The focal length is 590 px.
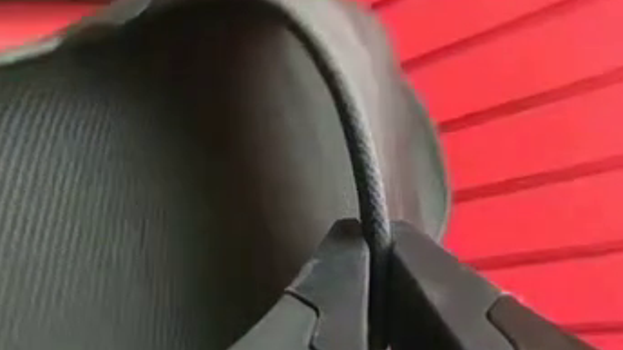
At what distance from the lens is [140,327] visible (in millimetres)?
152

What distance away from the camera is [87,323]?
0.14 metres

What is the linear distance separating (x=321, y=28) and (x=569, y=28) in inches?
6.63

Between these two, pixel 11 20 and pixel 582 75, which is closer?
pixel 11 20

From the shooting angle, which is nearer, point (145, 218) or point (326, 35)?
point (326, 35)

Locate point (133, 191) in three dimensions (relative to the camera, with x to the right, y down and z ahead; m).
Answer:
(-0.044, 0.004, 0.146)

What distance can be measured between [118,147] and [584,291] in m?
0.20

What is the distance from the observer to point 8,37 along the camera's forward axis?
0.584 ft

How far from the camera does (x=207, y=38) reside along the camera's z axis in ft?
0.44

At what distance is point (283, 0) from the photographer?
3.98 inches

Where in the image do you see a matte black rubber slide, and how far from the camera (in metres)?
(8, 249), 0.130 metres

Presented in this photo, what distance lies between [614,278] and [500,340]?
0.673 feet

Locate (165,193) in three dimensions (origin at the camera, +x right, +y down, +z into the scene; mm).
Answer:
(-37, 4, 151)

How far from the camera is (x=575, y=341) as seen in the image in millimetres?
63

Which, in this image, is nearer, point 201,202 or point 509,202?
point 201,202

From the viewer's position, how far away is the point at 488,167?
0.26 meters

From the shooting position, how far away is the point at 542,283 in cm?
25.5

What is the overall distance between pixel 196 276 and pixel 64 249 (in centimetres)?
3.6
